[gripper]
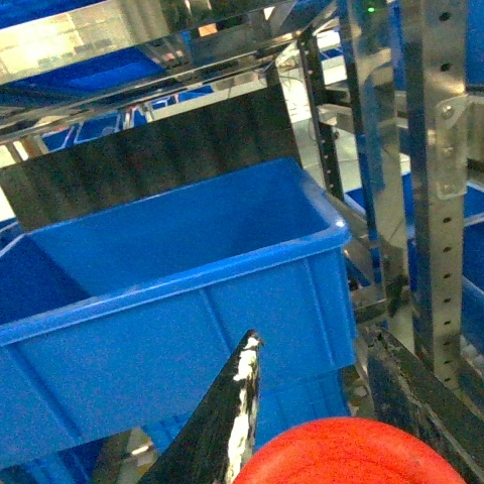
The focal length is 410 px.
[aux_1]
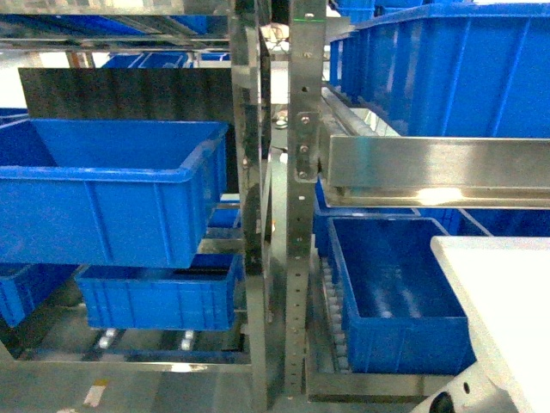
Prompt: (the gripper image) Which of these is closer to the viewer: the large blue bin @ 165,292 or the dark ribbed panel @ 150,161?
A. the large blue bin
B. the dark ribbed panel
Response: A

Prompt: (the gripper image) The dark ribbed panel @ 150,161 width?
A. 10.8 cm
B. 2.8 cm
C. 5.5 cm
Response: A

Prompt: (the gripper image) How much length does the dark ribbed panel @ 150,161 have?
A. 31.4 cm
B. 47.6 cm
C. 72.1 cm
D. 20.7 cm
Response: B

